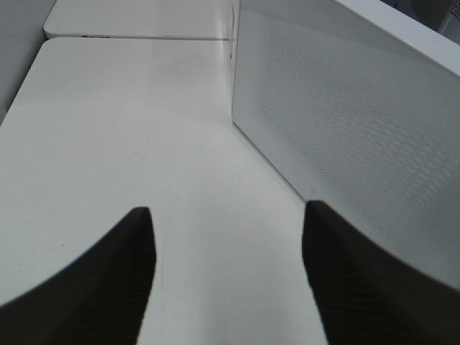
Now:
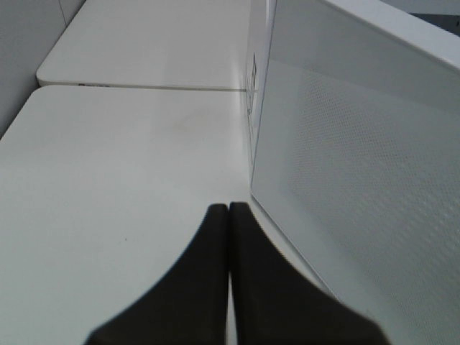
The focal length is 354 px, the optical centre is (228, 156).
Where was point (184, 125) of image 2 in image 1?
[176, 69]
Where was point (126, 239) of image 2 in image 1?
[137, 155]
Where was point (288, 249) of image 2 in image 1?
[260, 159]
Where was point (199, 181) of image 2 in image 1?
[191, 113]
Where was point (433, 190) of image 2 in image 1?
[342, 94]
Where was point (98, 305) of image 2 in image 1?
[121, 198]
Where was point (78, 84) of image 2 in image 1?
[82, 36]
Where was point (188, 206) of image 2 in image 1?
[183, 131]
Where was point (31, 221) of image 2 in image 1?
[61, 144]
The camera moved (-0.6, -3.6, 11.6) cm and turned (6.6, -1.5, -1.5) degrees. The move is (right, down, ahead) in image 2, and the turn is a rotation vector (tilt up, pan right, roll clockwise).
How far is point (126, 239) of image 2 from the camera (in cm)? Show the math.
Same point in image 1: (137, 155)
Lens distortion: small
Without the rotation = (137, 155) rotated by (-6.6, 1.5, 1.5) degrees = (146, 194)
Shift in y = 194 - 239 = -45 px
Pixels from centre = 194 - 156 = 38 px
Depth = (focal length * move down - pixels from centre * move ahead) / shift = (354 * (-3.6) - 38 * 11.6) / (-45) = (-1274.4 - 440.8) / (-45) = -1715.2 / (-45) = 38.1 cm
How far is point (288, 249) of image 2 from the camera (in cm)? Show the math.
Same point in image 1: (260, 159)
Lens distortion: small
Without the rotation = (260, 159) rotated by (-6.6, 1.5, 1.5) degrees = (269, 201)
Shift in y = 201 - 249 = -48 px
Pixels from centre = 201 - 156 = 45 px
Depth = (focal length * move down - pixels from centre * move ahead) / shift = (354 * (-3.6) - 45 * 11.6) / (-48) = (-1274.4 - 522) / (-48) = -1796.4 / (-48) = 37.4 cm
